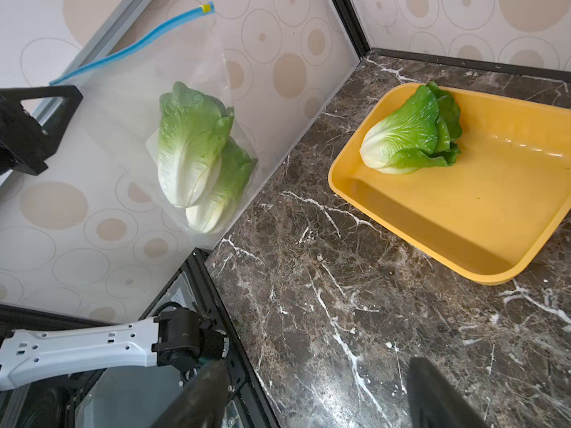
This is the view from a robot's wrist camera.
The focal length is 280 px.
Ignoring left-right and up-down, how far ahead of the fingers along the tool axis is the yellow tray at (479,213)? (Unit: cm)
around 32.7 centimeters
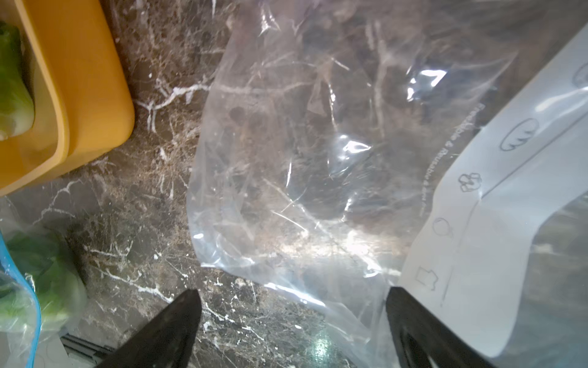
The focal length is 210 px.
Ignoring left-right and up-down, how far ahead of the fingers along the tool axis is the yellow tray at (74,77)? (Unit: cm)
around 13.1 centimeters
